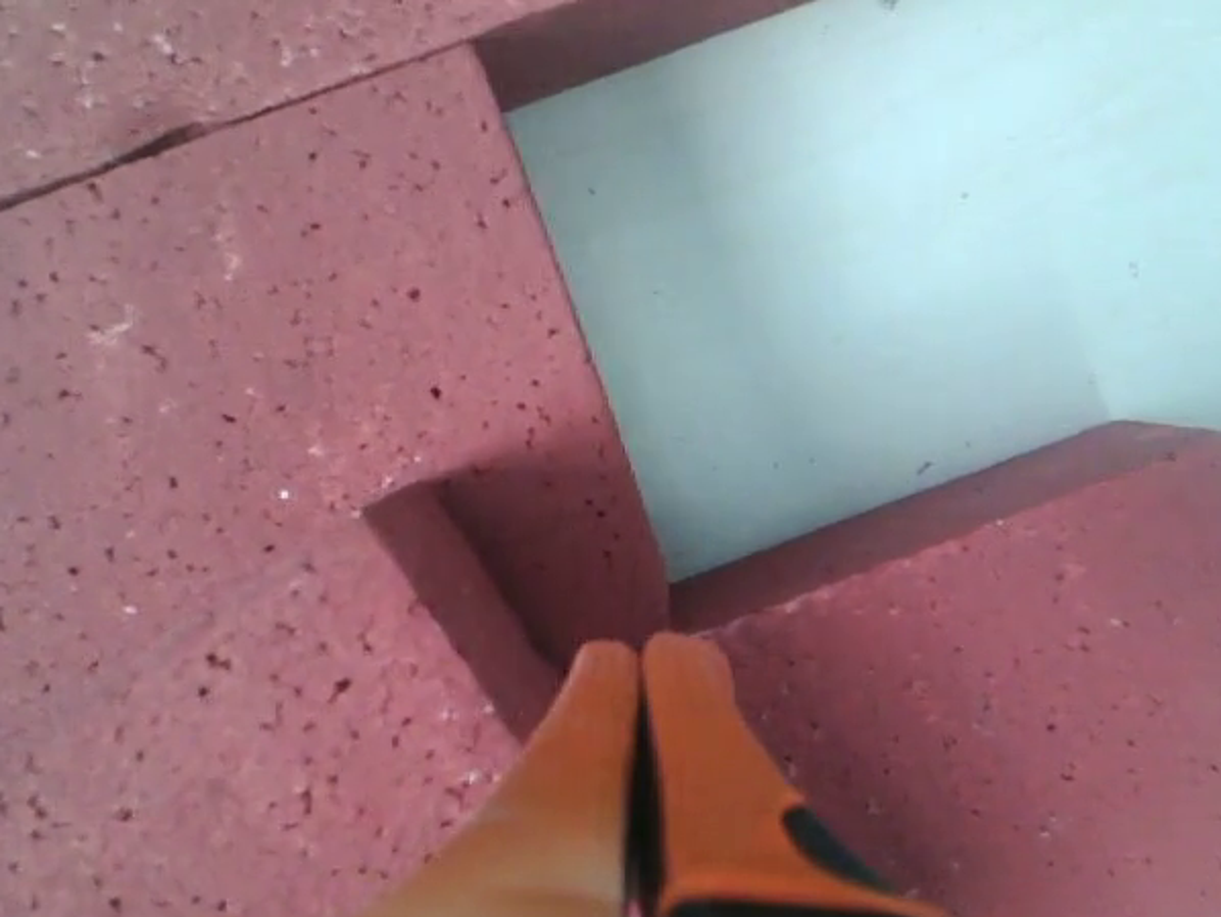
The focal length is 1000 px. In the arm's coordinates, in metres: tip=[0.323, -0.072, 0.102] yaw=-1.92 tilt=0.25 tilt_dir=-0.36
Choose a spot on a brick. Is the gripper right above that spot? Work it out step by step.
Brick: at (1028, 674)
Spot straight below the gripper: (639, 571)
Gap right in the picture ≈ 0.076 m
Gap up in the picture ≈ -0.018 m
Picture right, in the arm's axes = (cos(yaw), sin(yaw)) = (cos(-1.92), sin(-1.92)) = (-0.342, -0.940)
Picture up, in the arm's axes = (-sin(yaw), cos(yaw)) = (0.940, -0.342)
Move = gap right * picture right + gap up * picture up = 0.076 * (-0.342, -0.940) + (-0.018) * (0.940, -0.342) = (-0.043, -0.065) m
New position = tip + move = (0.323, -0.072) + (-0.043, -0.065) = (0.280, -0.137) m
Length of the move = sqrt((-0.043)^2 + (-0.065)^2) = 0.078 m
Lined up (within 0.02 m)? 0.078 >= 0.02, so no
